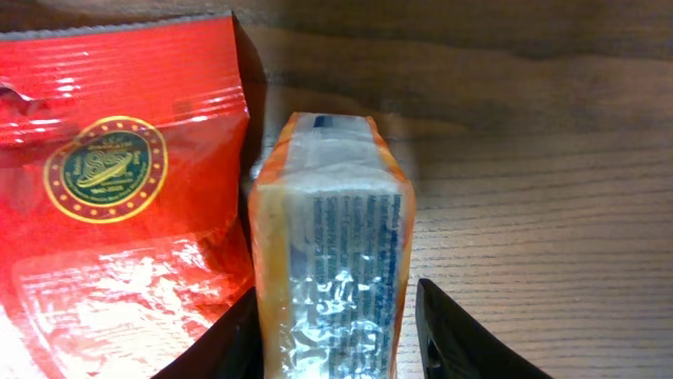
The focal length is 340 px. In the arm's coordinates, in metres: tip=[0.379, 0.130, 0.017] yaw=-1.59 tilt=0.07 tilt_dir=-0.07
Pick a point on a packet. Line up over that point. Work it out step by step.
Packet: at (335, 200)
Spot straight below the gripper: (333, 258)
Offset right in the image: about 0.000 m
Offset up in the image: about 0.043 m
Image right, in the arm's axes = (cos(yaw), sin(yaw)) = (cos(-1.59), sin(-1.59)) = (-0.019, -1.000)
Image up, in the arm's axes = (-sin(yaw), cos(yaw)) = (1.000, -0.019)
Move = offset right * image right + offset up * image up = 0.000 * (-0.019, -1.000) + 0.043 * (1.000, -0.019) = (0.043, -0.001) m
Goal = tip + move = (0.379, 0.130) + (0.043, -0.001) = (0.422, 0.129) m
Length of the move = sqrt(0.043^2 + (-0.001)^2) = 0.043 m
Already lined up (within 0.02 m)? 0.043 >= 0.02, so no
